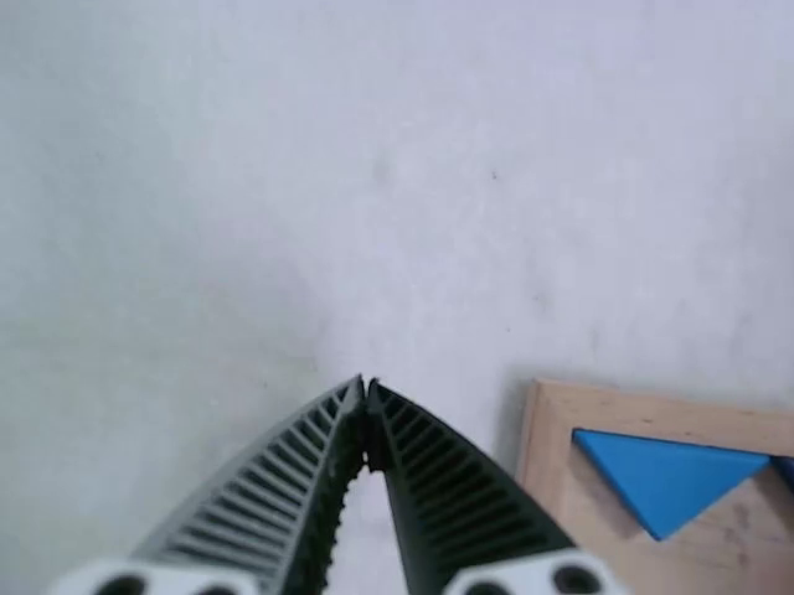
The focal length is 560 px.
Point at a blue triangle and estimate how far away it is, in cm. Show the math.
Pixel: (668, 482)
Edge pixels: (658, 539), (671, 441)
Span in the image = √((671 - 658)² + (539 - 441)²) = 99 px
Physical span ≈ 2.3 cm
Distance from the camera = focal length · physical span / span in the image = 560 · 2.3 / 99 = 13.0 cm
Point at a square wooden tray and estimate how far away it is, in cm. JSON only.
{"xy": [735, 548], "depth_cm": 13.9}
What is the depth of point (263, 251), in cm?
14.0
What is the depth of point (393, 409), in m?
0.117
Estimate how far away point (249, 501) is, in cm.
8.9
